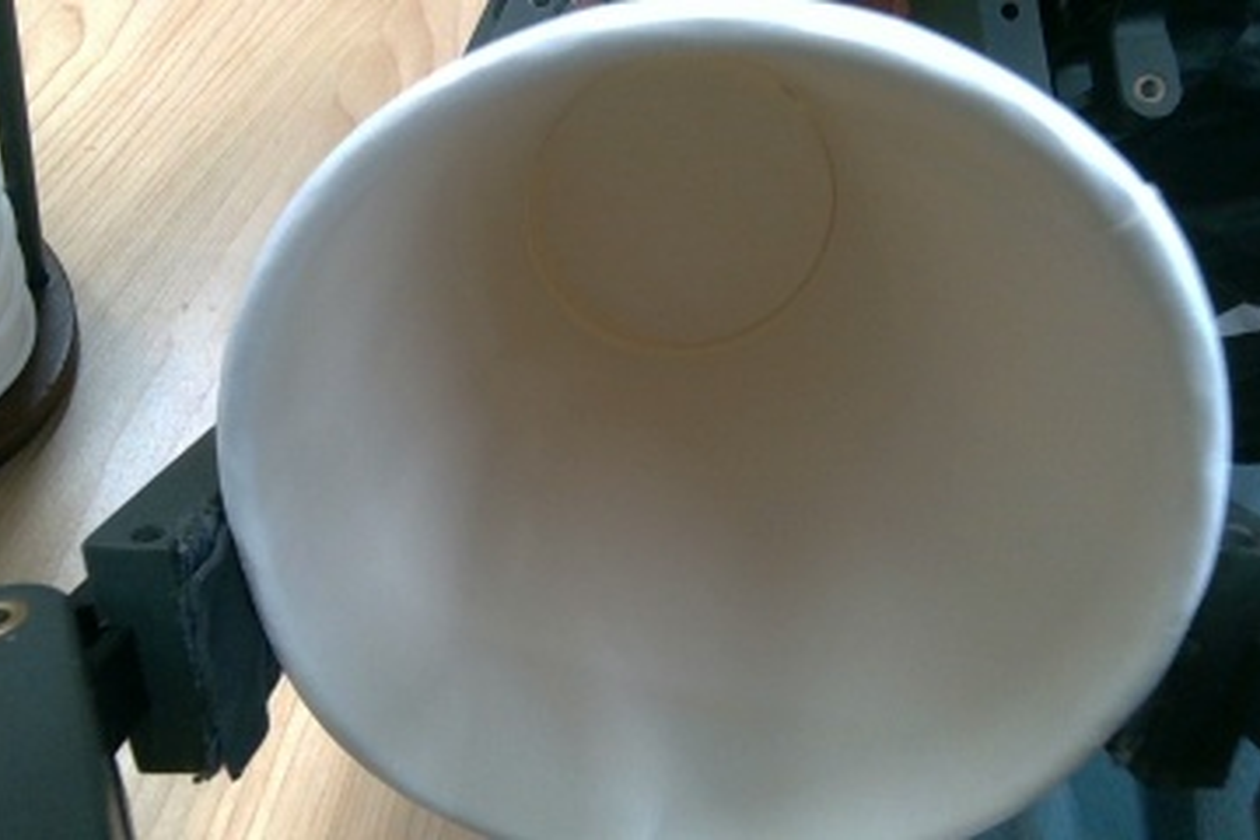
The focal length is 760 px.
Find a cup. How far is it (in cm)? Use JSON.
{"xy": [582, 575], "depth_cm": 9.4}
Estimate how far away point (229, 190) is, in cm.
26.4
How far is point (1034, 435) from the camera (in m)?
0.07
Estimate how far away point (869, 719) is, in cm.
7.8
